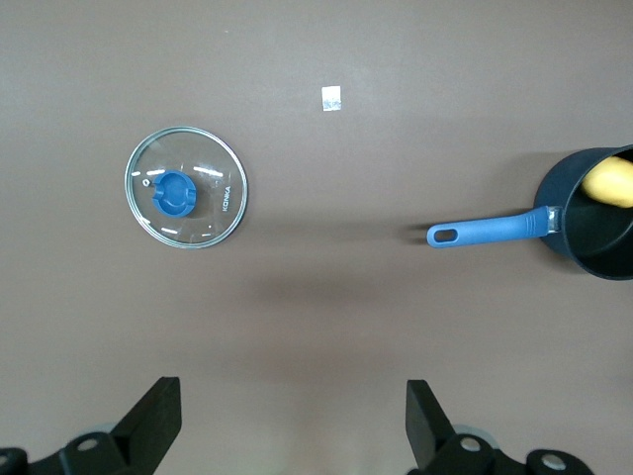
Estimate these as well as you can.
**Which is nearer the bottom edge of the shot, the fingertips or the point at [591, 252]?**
the fingertips

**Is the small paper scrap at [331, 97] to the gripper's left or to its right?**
right

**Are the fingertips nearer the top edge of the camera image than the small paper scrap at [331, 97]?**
no

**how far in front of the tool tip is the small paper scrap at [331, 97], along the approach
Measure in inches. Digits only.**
14.5

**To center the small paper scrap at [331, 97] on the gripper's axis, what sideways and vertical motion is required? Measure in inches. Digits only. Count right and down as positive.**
1.0, -8.8

